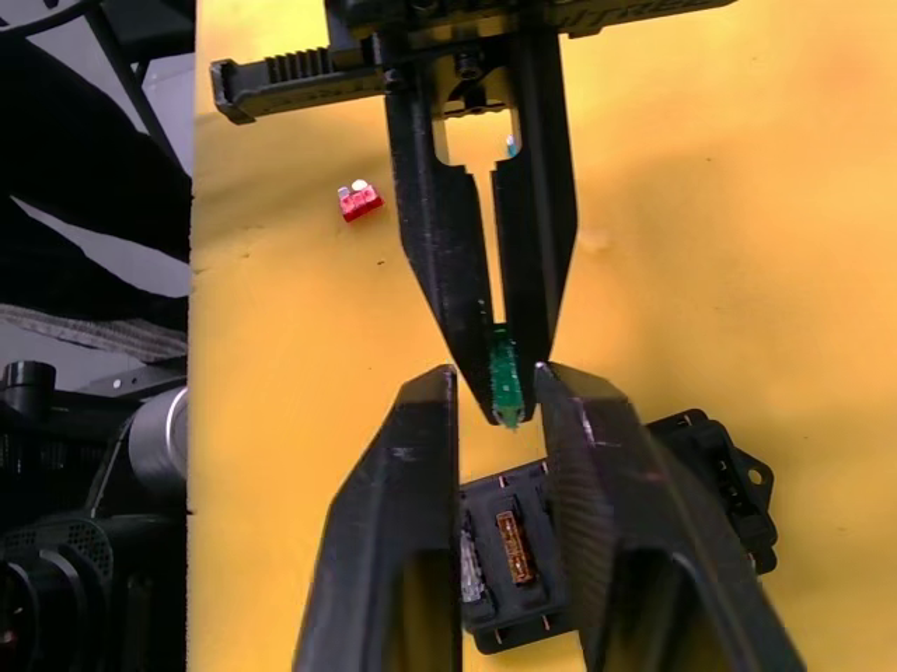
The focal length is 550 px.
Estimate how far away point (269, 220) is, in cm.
26.4
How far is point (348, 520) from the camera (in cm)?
6.2
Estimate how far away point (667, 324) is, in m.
0.20
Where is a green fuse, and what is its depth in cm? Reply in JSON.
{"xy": [502, 363], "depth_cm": 10.6}
